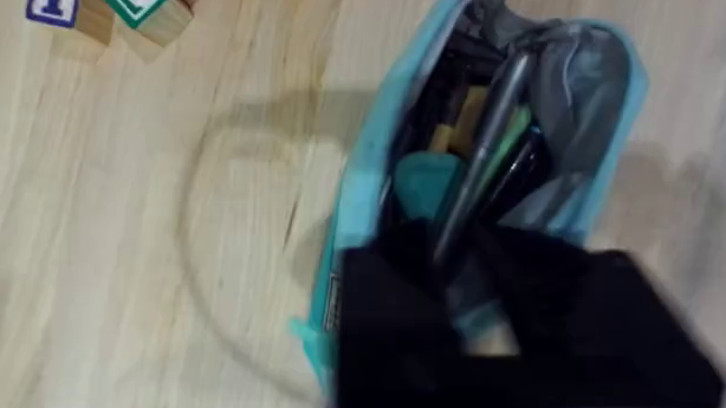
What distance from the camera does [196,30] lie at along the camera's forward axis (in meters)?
0.261

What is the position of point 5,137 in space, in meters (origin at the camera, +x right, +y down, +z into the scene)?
(-0.226, -0.042, 0.268)

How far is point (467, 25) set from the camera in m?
0.235

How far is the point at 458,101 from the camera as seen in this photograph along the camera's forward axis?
232 millimetres

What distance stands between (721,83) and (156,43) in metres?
0.331

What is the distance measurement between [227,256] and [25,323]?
0.141m

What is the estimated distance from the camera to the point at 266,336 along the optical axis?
266 mm

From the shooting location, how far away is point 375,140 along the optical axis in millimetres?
184

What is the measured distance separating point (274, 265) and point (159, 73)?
138 mm

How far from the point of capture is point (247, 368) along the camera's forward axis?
10.53 inches

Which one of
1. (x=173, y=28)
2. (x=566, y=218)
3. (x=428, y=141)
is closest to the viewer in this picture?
(x=566, y=218)

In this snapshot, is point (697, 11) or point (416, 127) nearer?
point (416, 127)

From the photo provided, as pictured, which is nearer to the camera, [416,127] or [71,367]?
[416,127]

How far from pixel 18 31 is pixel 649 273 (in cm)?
41.3

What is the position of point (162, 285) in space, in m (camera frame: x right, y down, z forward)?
(-0.126, 0.051, 0.268)

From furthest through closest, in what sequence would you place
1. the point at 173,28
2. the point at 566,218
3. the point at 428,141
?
1. the point at 173,28
2. the point at 428,141
3. the point at 566,218

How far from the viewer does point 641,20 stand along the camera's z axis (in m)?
0.254

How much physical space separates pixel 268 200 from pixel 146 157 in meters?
0.081

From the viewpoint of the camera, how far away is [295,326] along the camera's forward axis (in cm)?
25.7

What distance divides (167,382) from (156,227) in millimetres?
99

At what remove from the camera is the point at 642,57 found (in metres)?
0.255

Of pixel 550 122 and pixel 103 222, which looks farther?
pixel 103 222

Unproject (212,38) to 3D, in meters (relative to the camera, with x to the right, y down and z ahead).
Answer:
(-0.092, -0.101, 0.261)
